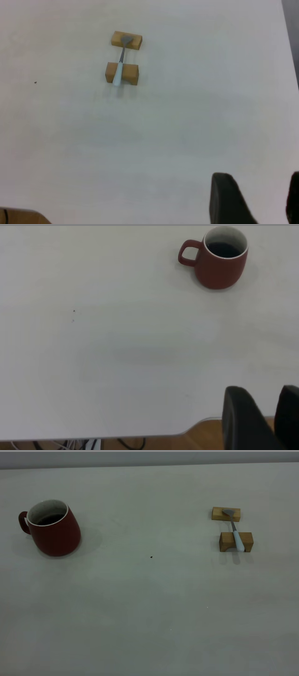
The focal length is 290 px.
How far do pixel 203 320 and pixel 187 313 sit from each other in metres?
0.033

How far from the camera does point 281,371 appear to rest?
19.39 inches

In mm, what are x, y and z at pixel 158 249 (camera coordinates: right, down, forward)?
(13, -199, 616)

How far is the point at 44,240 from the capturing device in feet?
2.071

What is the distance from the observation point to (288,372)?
492 mm

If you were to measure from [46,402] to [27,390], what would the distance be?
0.040 metres

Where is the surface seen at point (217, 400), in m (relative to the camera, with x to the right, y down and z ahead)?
(0.107, 0.097, 0.473)

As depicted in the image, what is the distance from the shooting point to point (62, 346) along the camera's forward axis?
0.520m

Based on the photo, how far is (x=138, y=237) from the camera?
0.632m

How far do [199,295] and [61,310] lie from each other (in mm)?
269

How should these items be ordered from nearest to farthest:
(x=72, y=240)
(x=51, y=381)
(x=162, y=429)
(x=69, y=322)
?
1. (x=162, y=429)
2. (x=51, y=381)
3. (x=69, y=322)
4. (x=72, y=240)

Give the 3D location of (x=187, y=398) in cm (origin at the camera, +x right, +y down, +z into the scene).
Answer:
(5.7, 9.6, 47.5)

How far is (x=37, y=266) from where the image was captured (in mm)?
600

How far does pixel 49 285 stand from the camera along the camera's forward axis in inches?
22.79

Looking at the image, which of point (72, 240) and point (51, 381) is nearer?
point (51, 381)

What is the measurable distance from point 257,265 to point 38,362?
467 mm

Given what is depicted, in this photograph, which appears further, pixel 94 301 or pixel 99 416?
pixel 94 301

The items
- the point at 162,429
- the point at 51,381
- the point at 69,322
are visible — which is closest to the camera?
the point at 162,429

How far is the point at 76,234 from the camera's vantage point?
0.637 metres

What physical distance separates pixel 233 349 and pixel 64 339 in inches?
12.04

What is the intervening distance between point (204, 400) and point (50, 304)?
1.122 feet

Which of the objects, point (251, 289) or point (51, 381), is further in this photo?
point (251, 289)

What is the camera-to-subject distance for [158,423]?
458 mm
